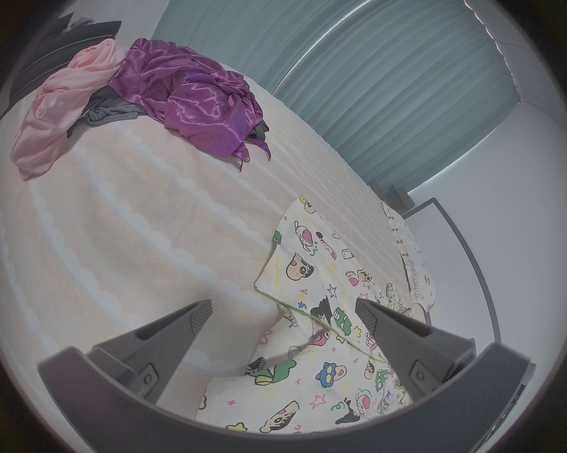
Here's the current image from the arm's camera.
pixel column 219, row 102 compared to pixel column 411, row 228, nearer: pixel column 219, row 102
depth to pixel column 191, row 220 (mm): 159
pixel column 305, row 285 depth (mm): 196
farthest of pixel column 216, row 301 and pixel column 331, row 306: pixel column 331, row 306
pixel column 182, row 254 z-depth (mm): 136
pixel column 191, row 220 / pixel column 182, row 254 distance (mm): 42
